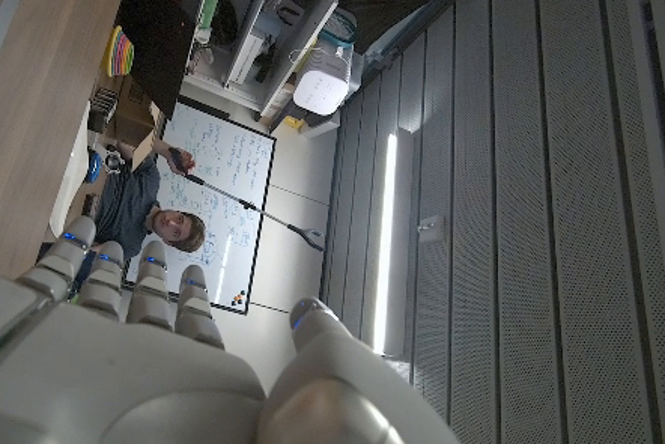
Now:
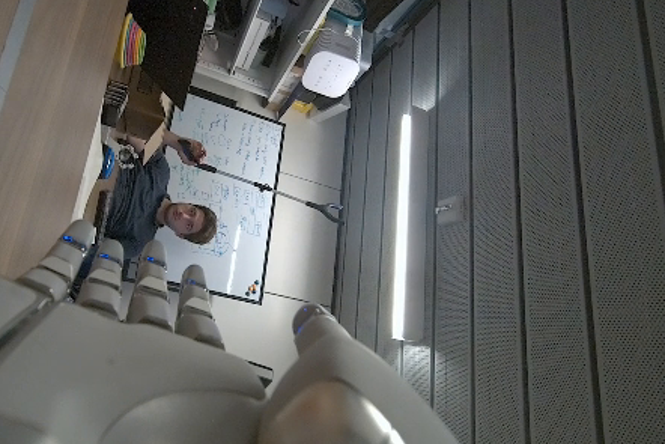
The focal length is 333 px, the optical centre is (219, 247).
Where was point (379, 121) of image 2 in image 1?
[367, 140]
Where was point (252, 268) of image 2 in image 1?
[238, 278]
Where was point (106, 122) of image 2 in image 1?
[93, 128]
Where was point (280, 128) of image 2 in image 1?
[271, 142]
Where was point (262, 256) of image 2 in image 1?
[249, 266]
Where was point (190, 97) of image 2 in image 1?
[182, 107]
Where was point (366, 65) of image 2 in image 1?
[355, 86]
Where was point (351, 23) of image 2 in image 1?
[341, 45]
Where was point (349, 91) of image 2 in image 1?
[339, 109]
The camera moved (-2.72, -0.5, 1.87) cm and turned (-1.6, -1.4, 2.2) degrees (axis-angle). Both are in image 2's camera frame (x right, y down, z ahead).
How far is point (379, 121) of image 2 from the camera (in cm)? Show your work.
Same point in image 1: (367, 140)
Lens distortion: small, but non-square pixels can throw off triangulation
Depth: about 242.8 cm
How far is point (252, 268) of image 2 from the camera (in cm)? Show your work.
Same point in image 1: (238, 278)
Lens distortion: small
Corrected for the turn = (238, 278) rotated by (1.6, 1.4, -2.2) degrees = (247, 268)
Shift in x = 247 - 252 = -5 px, too small to triangulate
Depth: about 212.9 cm
